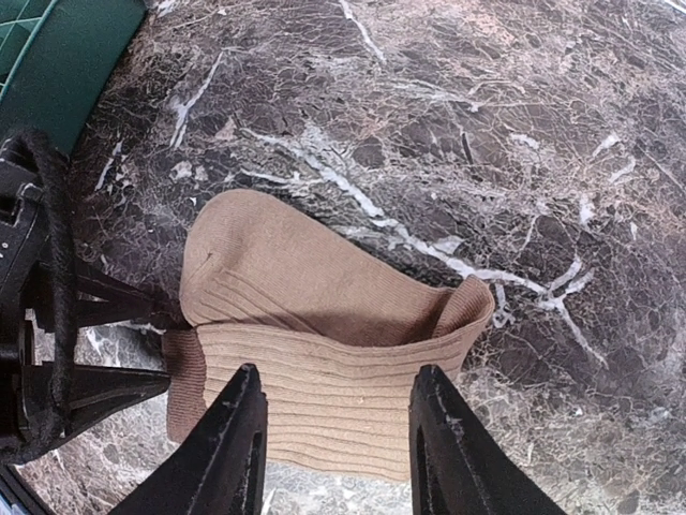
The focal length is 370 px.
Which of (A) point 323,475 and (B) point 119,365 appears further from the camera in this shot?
(B) point 119,365

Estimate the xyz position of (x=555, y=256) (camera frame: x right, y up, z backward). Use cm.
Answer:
(10.7, 0.1, -15.4)

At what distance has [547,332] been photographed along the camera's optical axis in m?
0.152

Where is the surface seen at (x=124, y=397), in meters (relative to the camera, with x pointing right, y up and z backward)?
(-0.103, -0.069, -0.154)

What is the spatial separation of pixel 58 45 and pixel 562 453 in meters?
0.384

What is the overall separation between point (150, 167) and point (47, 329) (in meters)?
0.118

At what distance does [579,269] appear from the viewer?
0.151 metres

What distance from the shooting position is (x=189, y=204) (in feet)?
0.656

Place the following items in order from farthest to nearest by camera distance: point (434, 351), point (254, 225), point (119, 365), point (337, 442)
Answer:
point (119, 365)
point (254, 225)
point (337, 442)
point (434, 351)

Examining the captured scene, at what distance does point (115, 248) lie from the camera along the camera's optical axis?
0.693ft

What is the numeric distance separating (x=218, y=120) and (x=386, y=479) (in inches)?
8.44

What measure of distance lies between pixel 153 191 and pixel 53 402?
154 mm

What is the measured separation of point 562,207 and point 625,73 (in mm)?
103

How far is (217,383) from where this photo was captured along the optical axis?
0.177 metres

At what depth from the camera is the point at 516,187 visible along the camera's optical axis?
16.1 cm

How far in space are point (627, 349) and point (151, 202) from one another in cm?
28.1

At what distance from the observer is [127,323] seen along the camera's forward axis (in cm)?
20.4

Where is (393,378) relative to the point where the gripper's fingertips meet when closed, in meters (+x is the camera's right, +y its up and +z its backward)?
(0.024, -0.019, -0.063)

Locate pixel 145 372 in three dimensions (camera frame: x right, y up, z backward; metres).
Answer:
(-0.090, -0.055, -0.155)

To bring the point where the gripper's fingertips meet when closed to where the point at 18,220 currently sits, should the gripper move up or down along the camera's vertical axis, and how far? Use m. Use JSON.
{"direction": "up", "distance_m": 0.040}

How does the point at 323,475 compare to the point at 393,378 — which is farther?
the point at 323,475

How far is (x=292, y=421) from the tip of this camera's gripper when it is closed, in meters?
0.095

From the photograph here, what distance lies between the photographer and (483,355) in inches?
6.22

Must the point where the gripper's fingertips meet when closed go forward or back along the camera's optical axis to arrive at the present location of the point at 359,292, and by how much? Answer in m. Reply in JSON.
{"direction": "forward", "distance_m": 0.088}

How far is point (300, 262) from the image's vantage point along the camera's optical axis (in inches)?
6.93

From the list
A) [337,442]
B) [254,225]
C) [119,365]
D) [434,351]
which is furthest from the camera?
[119,365]

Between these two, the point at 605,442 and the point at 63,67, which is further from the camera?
the point at 63,67
